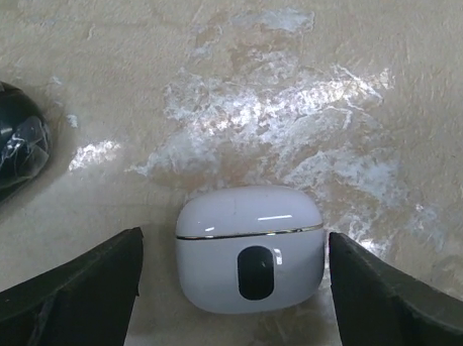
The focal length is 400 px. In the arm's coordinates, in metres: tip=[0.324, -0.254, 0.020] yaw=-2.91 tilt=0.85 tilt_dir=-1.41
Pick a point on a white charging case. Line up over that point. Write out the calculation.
White charging case: pixel (251, 242)
Spot straight below the gripper: (234, 240)
Error right in the image ≈ 0.006 m
Error up in the image ≈ 0.002 m
Image right, in the arm's axes = (cos(yaw), sin(yaw)) = (cos(-2.91), sin(-2.91)) = (-0.973, -0.230)
Image up, in the arm's axes = (-sin(yaw), cos(yaw)) = (0.230, -0.973)
Move = error right · image right + error up · image up = 0.006 · (-0.973, -0.230) + 0.002 · (0.230, -0.973) = (-0.005, -0.003) m
Target = tip + move = (0.324, -0.254) + (-0.005, -0.003) = (0.319, -0.257) m
Distance to move = √((-0.005)² + (-0.003)²) = 0.006 m
Already lined up (within 0.02 m)? 0.006 < 0.02, so yes
